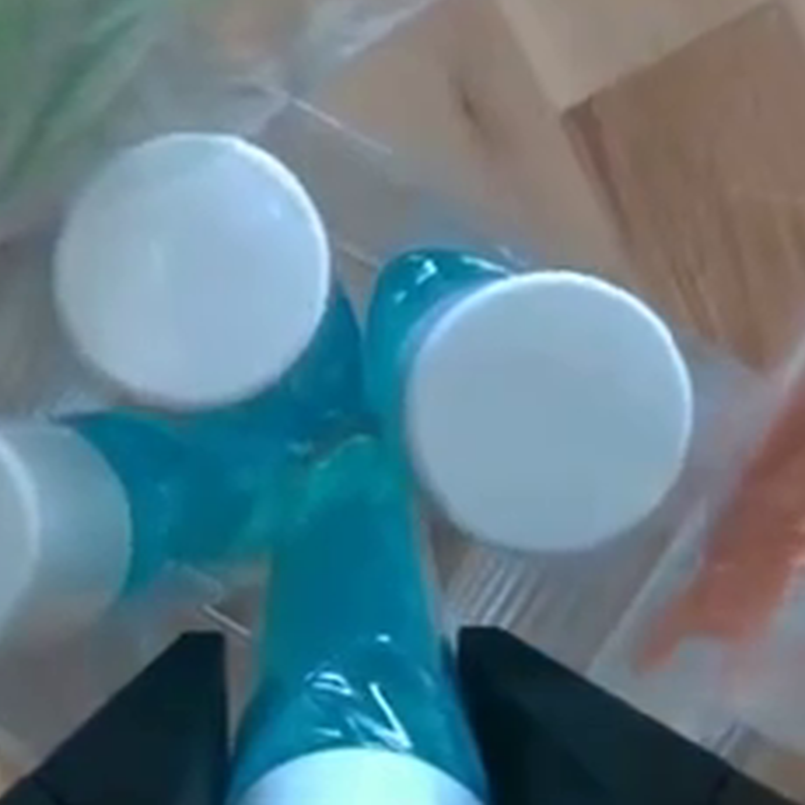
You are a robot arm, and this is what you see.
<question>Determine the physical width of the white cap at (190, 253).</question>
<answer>2.4 cm</answer>
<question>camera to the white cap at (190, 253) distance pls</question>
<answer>9.6 cm</answer>
